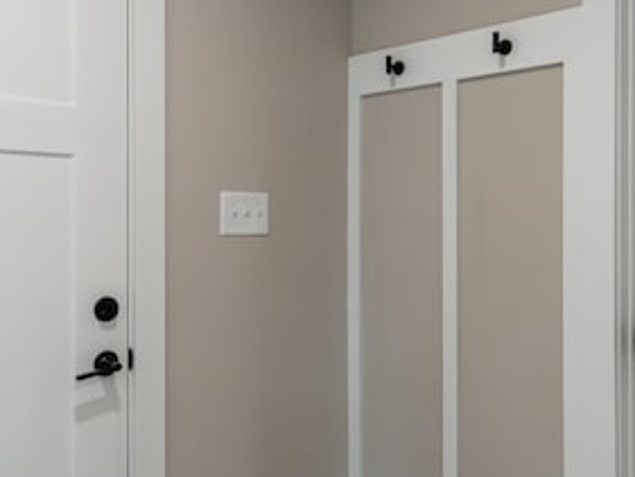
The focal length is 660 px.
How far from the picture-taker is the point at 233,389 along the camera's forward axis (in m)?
2.08

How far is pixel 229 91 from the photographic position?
207 centimetres

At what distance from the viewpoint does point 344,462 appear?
2.42 metres

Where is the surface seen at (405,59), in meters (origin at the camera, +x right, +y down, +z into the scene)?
(0.30, -0.60, 2.26)

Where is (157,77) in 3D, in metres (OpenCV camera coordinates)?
(-0.44, -0.44, 1.88)

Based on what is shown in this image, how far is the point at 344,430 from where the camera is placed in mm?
2427

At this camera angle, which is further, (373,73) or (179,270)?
(373,73)

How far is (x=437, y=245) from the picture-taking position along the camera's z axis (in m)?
2.19

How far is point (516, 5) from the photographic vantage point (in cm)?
197

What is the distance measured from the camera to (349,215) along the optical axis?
8.02 feet

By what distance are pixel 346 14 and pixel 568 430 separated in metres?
1.61

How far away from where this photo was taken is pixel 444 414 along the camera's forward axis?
216 cm

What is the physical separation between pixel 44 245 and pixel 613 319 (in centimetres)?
149

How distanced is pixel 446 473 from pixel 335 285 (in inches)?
29.4

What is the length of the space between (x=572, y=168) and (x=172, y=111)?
1141mm

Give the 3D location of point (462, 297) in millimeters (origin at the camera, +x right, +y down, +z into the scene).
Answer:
(472, 193, 2124)

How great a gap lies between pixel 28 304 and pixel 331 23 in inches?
55.3

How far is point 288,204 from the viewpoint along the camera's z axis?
2.24 metres

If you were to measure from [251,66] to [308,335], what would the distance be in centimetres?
92

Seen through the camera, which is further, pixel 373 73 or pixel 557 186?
pixel 373 73

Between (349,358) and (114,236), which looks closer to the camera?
(114,236)
